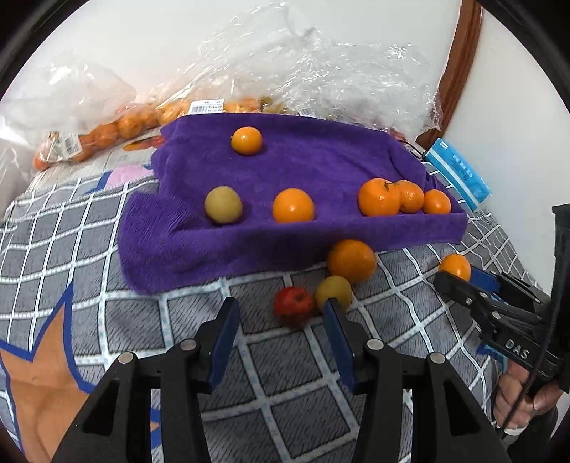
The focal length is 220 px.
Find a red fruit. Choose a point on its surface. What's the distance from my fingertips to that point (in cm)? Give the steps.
Where the fingertips would meet: at (280, 304), depth ≈ 13.1 cm
Red fruit: at (294, 306), depth ≈ 11.4 cm
Forward = object depth - fingertip depth = 11.4 - 13.1 = -1.7 cm
Right of the fingertips ≈ 0.7 cm
Down from the fingertips ≈ -0.3 cm
Distance = √(forward² + right² + down²) = √((-1.7)² + 0.7² + (-0.3)²) = 1.9 cm
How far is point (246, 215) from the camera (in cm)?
16.9
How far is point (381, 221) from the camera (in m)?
0.151
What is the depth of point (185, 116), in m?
0.213
